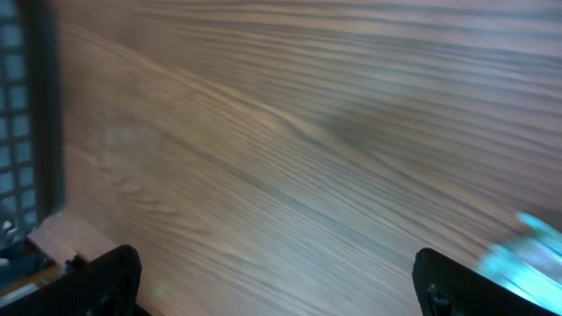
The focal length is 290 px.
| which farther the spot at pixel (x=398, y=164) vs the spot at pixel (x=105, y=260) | the spot at pixel (x=398, y=164) |
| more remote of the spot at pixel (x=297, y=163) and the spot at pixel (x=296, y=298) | the spot at pixel (x=296, y=298) |
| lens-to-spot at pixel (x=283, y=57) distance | 23.7 centimetres |
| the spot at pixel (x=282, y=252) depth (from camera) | 28.8 centimetres |
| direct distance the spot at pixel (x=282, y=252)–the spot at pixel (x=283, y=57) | 18.7 centimetres |
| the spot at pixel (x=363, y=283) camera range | 25.6 centimetres |
